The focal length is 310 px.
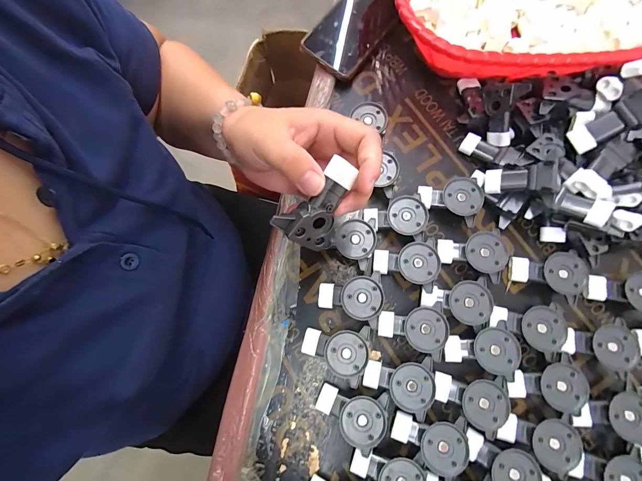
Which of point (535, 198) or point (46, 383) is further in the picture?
point (535, 198)

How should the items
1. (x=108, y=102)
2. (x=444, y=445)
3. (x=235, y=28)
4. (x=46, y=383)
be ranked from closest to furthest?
(x=46, y=383), (x=108, y=102), (x=444, y=445), (x=235, y=28)

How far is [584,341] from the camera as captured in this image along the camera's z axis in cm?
31.3

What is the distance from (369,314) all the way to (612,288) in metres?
0.269

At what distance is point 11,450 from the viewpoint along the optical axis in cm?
15.2

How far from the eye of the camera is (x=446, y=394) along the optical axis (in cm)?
30.6

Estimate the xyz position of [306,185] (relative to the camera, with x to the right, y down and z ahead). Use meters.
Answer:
(-0.010, -0.037, 0.209)

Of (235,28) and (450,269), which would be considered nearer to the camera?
(450,269)

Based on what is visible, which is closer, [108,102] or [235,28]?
[108,102]

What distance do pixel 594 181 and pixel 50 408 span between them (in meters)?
0.467

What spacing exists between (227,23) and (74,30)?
62.23 inches

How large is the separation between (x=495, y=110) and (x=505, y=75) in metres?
0.058

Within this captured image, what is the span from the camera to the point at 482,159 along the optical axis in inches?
14.40

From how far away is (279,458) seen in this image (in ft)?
1.001

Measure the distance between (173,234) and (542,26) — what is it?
0.503m

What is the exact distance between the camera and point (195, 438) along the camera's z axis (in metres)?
0.457

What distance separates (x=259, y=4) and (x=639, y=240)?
5.407 feet

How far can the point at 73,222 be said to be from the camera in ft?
0.622

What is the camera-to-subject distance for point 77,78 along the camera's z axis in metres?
0.196

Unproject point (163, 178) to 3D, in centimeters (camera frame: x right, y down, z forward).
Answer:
(-13.3, -5.3, 25.8)

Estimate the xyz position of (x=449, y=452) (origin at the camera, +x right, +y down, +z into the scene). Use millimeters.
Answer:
(119, 196, 282)

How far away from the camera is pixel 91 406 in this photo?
191mm

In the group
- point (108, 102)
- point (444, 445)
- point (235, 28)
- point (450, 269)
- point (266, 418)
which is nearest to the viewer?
point (108, 102)
